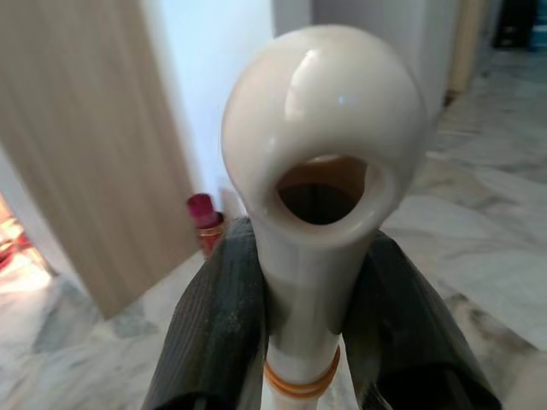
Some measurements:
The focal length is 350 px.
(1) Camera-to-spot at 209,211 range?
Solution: Approximately 101.8 cm.
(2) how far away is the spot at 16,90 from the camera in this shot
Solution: Its depth is about 77.2 cm.
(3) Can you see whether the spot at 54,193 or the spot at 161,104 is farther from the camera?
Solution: That would be the spot at 161,104.
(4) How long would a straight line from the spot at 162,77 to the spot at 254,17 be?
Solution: Just about 36.0 cm.
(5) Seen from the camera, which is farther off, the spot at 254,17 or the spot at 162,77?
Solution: That would be the spot at 162,77.
